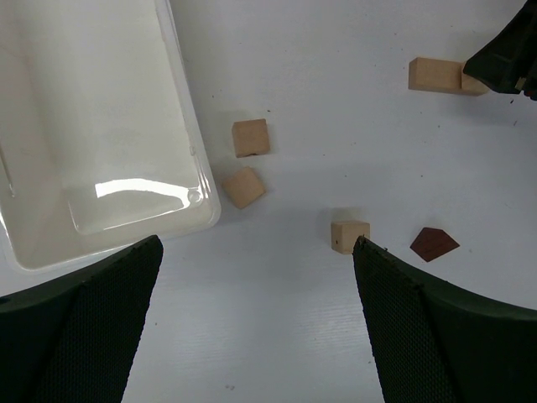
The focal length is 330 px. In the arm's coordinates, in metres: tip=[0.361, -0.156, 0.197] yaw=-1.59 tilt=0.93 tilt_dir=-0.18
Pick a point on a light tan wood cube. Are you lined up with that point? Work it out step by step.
Light tan wood cube: at (346, 232)
Where the gripper would land if it went straight down: (225, 225)
Gap right in the picture ≈ 0.115 m
Gap up in the picture ≈ -0.006 m
Picture right, in the arm's axes = (cos(yaw), sin(yaw)) = (cos(-1.59), sin(-1.59)) = (-0.019, -1.000)
Picture up, in the arm's axes = (-sin(yaw), cos(yaw)) = (1.000, -0.019)
Move = gap right × picture right + gap up × picture up = 0.115 × (-0.019, -1.000) + (-0.006) × (1.000, -0.019) = (-0.008, -0.115) m
Goal = tip + move = (0.361, -0.156) + (-0.008, -0.115) = (0.353, -0.271) m
Distance to move = √((-0.008)² + (-0.115)²) = 0.115 m
Lined up (within 0.02 m)? 0.115 ≥ 0.02, so no
